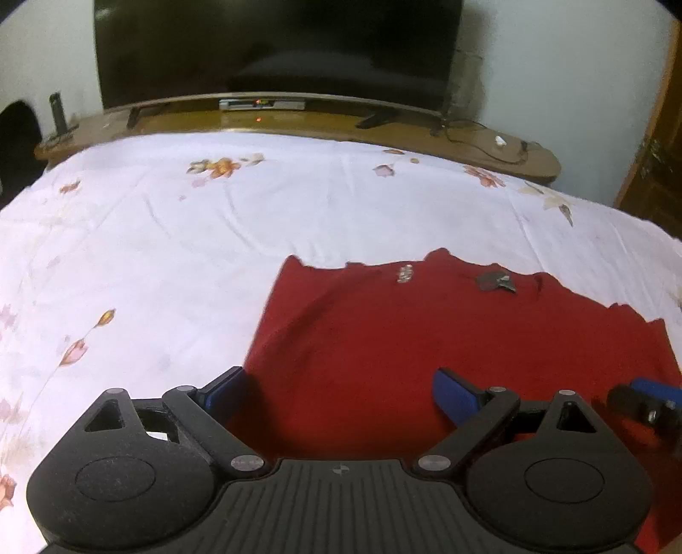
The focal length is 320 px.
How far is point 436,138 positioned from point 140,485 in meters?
0.93

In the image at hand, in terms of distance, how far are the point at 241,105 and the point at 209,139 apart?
20.57 inches

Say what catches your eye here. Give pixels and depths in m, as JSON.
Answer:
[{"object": "bed", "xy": [171, 239], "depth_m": 0.278}, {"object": "red garment", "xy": [448, 337], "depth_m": 0.216}]

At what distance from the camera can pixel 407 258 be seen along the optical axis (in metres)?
0.29

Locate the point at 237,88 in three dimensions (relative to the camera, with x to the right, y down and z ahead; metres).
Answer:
(-0.319, -0.627, 0.786)

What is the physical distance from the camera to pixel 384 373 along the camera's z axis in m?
0.18

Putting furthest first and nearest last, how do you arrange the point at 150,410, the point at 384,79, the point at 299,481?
the point at 384,79 → the point at 150,410 → the point at 299,481

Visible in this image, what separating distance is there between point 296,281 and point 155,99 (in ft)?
3.49

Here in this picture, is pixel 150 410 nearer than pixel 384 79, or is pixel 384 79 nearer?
pixel 150 410

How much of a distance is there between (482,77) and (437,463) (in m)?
1.23

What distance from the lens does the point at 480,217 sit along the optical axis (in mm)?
366

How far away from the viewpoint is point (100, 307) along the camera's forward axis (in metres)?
0.21

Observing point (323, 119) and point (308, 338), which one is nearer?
point (308, 338)

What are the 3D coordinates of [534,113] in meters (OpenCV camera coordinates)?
(0.725, -0.687, 0.906)

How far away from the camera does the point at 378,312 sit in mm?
215

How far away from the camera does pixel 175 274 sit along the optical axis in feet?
0.82

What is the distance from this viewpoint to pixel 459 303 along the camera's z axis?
25.0cm

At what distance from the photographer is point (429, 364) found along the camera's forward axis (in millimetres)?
192
